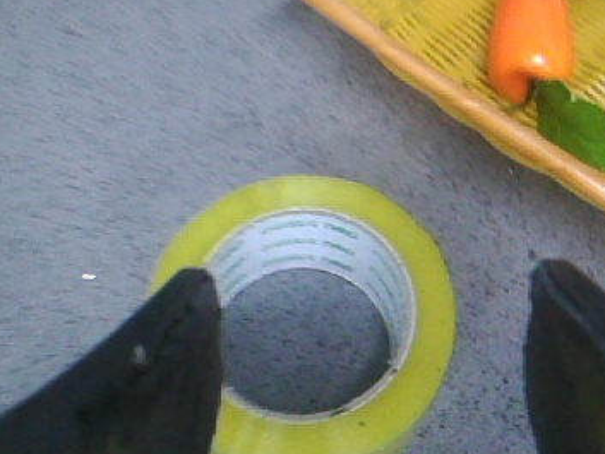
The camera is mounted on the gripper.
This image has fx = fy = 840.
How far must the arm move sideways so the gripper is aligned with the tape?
left: 28 mm

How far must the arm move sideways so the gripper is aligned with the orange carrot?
right: 81 mm

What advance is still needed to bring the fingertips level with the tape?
roughly 202 mm

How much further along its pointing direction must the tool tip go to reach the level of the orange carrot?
roughly 292 mm

